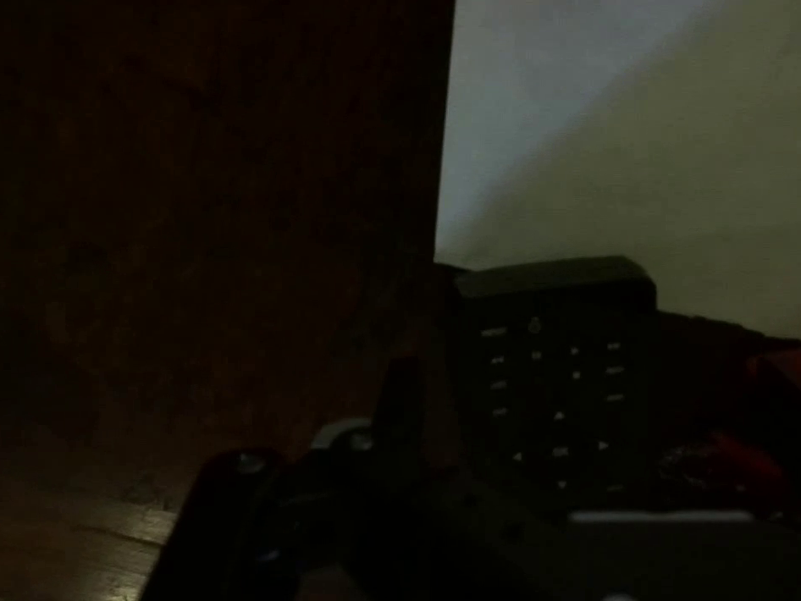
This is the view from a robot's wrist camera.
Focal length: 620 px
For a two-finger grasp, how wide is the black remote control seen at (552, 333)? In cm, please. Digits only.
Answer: 6
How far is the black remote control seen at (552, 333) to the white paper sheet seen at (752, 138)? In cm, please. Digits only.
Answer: 8
